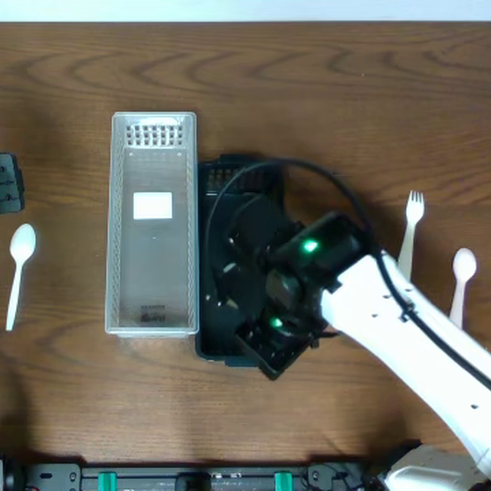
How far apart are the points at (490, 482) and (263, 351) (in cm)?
23.7
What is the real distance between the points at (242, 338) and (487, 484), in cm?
25.8
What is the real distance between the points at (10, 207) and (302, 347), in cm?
35.1
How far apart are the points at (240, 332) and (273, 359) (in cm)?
4.4
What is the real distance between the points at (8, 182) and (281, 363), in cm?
35.0
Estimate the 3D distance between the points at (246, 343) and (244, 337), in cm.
0.6
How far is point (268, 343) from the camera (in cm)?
66.7
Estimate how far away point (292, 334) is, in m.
0.638
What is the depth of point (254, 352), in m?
0.658
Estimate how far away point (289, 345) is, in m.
0.657
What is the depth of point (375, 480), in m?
0.692
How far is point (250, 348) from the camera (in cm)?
66.0
